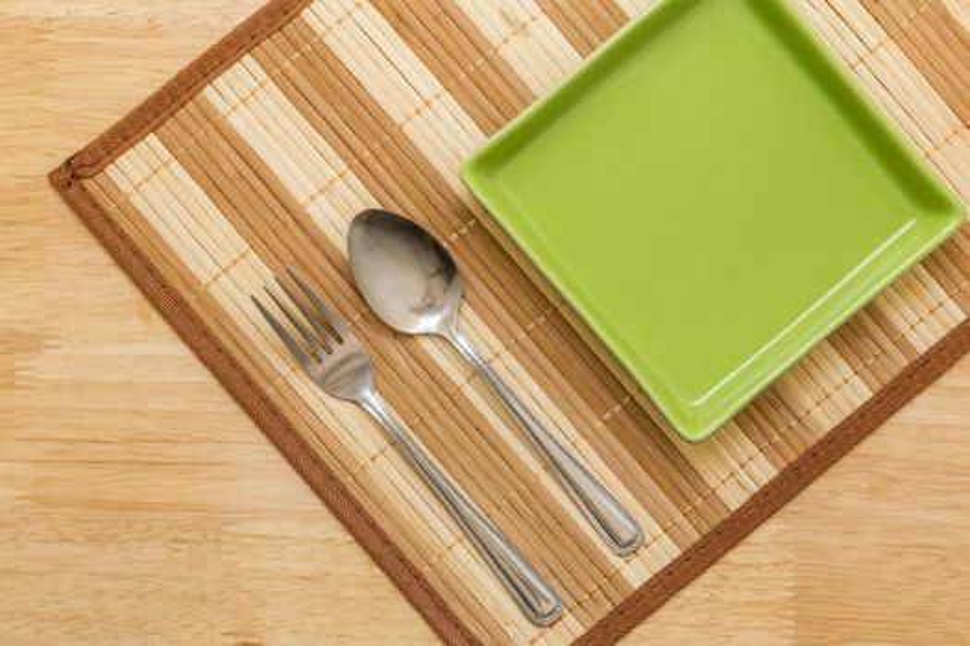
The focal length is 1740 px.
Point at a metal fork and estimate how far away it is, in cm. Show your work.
Pixel: (357, 386)
Opposite edges: (276, 279), (553, 619)
Size in the image = sqrt((553 - 276)^2 + (619 - 279)^2) = 439 px
Physical size: about 18.8 cm
Distance from the camera = focal length * physical size / size in the image = 1740 * 18.8 / 439 = 74.5 cm
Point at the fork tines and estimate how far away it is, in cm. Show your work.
Pixel: (305, 322)
Opposite edges: (274, 277), (331, 351)
Size in the image = sqrt((331 - 274)^2 + (351 - 277)^2) = 93 px
Physical size: about 4.0 cm
Distance from the camera = focal length * physical size / size in the image = 1740 * 4.0 / 93 = 74.8 cm
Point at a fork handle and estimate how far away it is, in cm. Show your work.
Pixel: (475, 525)
Opposite edges: (368, 395), (555, 619)
Size in the image = sqrt((555 - 368)^2 + (619 - 395)^2) = 292 px
Physical size: about 12.4 cm
Distance from the camera = focal length * physical size / size in the image = 1740 * 12.4 / 292 = 73.9 cm
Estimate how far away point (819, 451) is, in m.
0.747
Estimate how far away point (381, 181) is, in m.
0.751
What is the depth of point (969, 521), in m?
0.751
